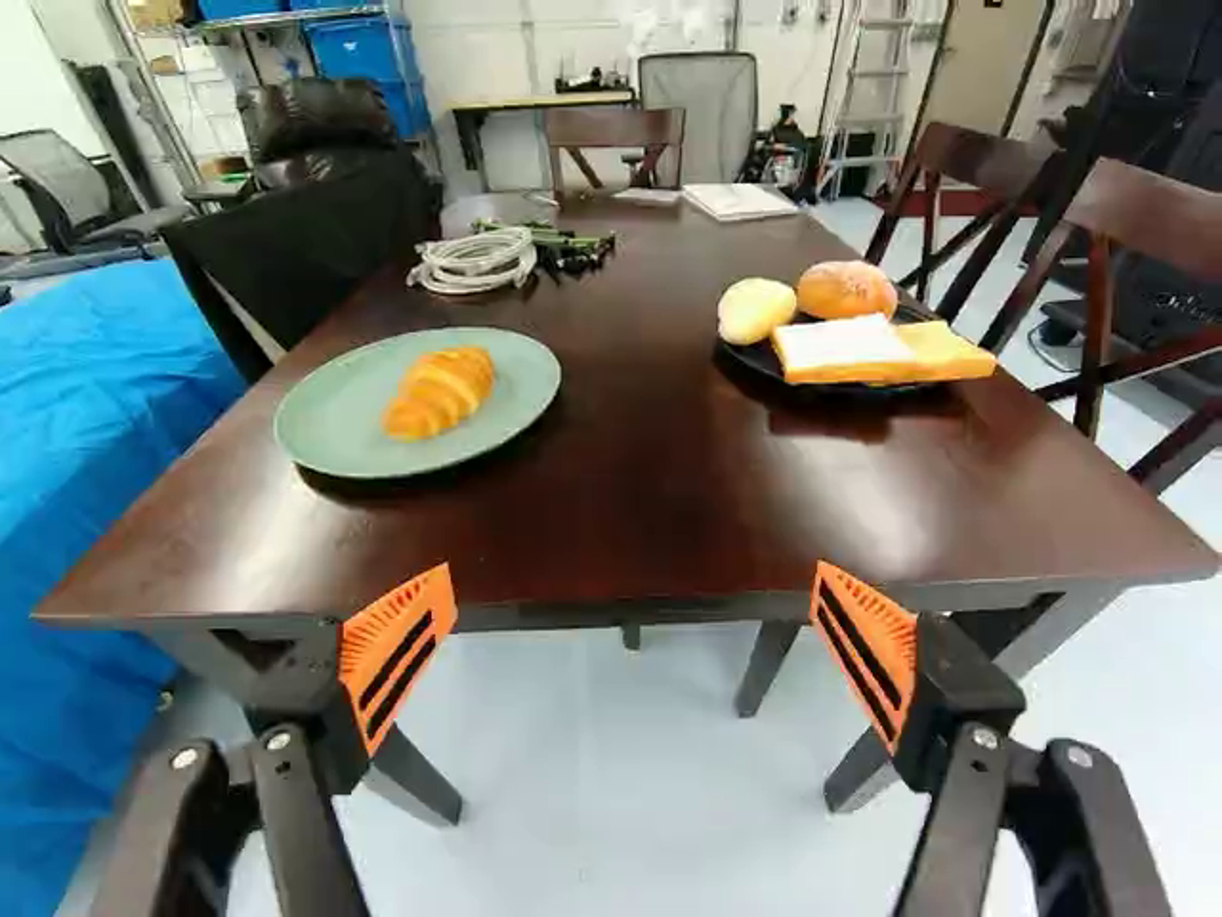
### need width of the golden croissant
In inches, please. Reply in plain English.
It measures about 3 inches.

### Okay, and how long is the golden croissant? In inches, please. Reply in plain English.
It's about 5 inches long.

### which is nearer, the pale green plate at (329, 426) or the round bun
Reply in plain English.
It looks like the pale green plate is nearer.

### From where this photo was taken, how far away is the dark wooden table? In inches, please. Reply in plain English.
Looks like 14 inches.

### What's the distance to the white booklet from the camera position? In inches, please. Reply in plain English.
That's 38 inches.

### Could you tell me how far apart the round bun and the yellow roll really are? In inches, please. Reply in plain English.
It comes to 4 inches.

